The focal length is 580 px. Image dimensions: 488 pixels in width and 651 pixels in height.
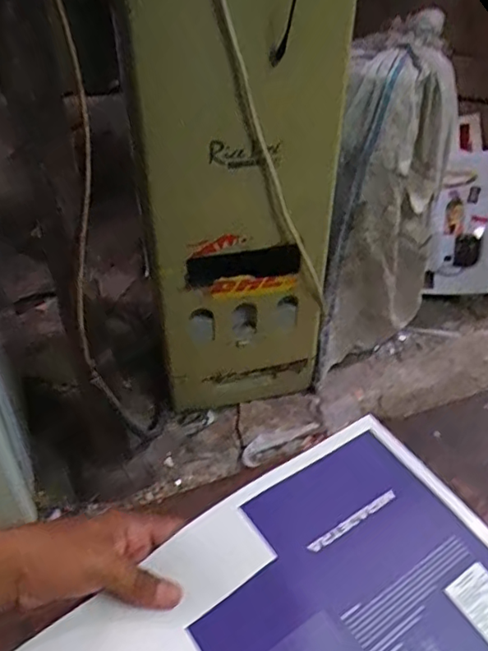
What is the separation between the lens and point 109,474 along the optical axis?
92.7 cm

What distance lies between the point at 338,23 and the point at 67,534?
2.084 feet

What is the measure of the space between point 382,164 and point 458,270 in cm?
48.6

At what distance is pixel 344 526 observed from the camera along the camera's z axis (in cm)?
43.7

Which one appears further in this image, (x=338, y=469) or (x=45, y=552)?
(x=338, y=469)

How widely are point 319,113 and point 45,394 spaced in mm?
715

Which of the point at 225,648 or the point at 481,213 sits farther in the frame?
the point at 481,213

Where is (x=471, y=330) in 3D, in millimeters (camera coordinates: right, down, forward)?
(483, 10, 1242)

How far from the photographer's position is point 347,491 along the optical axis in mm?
457

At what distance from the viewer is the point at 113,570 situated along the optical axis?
15.36 inches

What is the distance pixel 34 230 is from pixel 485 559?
47.95 inches

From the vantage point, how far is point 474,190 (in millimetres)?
1283

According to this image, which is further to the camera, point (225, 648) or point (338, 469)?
point (338, 469)

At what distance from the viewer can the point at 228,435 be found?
41.03 inches

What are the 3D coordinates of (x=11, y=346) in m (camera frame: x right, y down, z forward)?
(-0.551, 0.050, 1.360)

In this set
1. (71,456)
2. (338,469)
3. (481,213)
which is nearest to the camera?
(338,469)

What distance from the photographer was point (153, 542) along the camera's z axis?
42.2 centimetres

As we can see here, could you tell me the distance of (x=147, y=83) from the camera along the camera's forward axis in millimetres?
704

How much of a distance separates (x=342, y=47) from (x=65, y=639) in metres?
0.697

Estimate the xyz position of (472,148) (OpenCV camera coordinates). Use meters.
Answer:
(0.514, -0.397, 1.325)

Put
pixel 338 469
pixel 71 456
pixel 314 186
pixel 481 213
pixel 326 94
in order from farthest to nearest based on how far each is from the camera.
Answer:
1. pixel 481 213
2. pixel 71 456
3. pixel 314 186
4. pixel 326 94
5. pixel 338 469

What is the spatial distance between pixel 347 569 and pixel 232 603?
8.5 cm

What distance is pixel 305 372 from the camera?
1.080m
